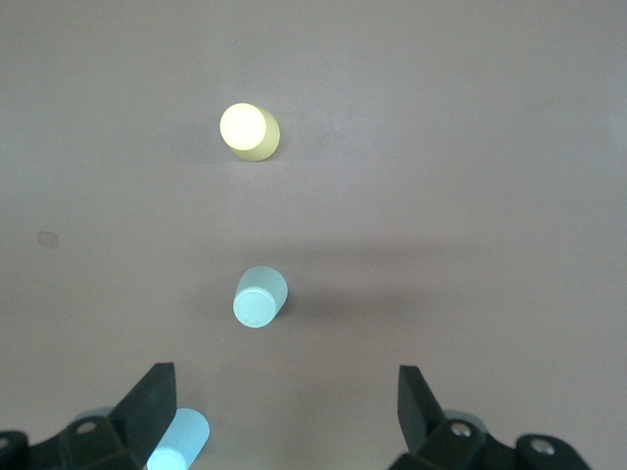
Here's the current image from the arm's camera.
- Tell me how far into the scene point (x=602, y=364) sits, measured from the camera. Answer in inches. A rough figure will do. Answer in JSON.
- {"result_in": 23}
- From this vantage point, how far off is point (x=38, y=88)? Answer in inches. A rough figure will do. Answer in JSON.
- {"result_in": 21}
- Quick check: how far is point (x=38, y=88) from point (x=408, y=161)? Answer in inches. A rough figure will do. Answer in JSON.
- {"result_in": 21}
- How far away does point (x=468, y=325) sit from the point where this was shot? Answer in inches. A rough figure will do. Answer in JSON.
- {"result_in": 23}
